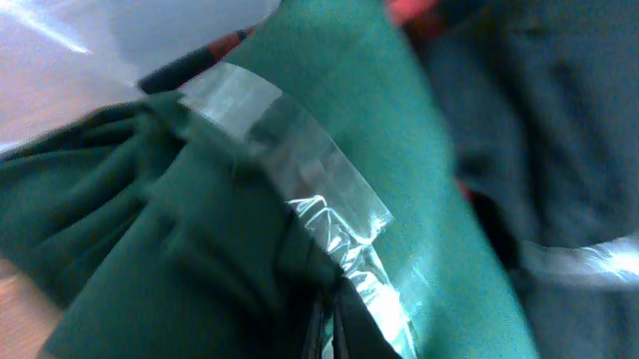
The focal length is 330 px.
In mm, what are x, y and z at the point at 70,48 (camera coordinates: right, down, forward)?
(-150, -79, 191)

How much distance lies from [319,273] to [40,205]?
0.17 m

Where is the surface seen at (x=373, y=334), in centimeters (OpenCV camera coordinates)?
(1.0, 2.9, 6.1)

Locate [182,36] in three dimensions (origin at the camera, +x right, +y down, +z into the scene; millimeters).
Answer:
(-88, -91, 204)

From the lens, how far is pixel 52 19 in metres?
0.19

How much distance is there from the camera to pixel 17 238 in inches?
6.85

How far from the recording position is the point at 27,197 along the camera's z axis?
0.17m

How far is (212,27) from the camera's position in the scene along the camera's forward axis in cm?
20.6

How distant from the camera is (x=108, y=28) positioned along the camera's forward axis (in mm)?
194

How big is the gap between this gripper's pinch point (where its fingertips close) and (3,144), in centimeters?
21.8

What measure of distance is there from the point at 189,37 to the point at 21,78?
98 millimetres

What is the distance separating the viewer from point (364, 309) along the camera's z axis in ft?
0.24

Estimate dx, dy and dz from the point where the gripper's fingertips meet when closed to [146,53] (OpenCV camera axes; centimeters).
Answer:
(-10.9, -11.3, 10.5)

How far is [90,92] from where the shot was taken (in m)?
0.20

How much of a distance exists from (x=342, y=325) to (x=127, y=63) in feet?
0.69

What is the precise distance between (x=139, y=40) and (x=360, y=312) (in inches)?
8.32

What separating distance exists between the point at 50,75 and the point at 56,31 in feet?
0.09

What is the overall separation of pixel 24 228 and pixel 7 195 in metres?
0.02

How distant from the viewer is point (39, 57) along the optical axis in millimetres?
189

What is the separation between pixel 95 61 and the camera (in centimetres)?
19.5
